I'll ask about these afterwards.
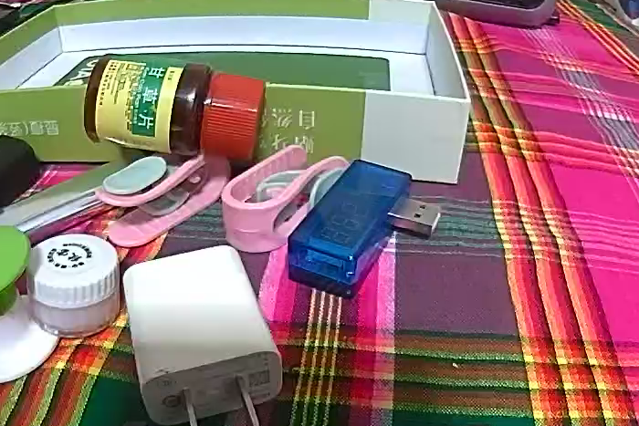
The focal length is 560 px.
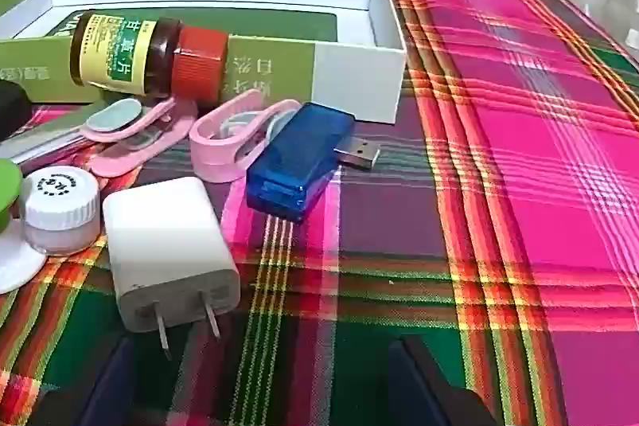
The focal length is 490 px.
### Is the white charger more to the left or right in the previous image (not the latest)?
Left.

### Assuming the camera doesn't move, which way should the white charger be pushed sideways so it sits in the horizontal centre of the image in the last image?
Right.

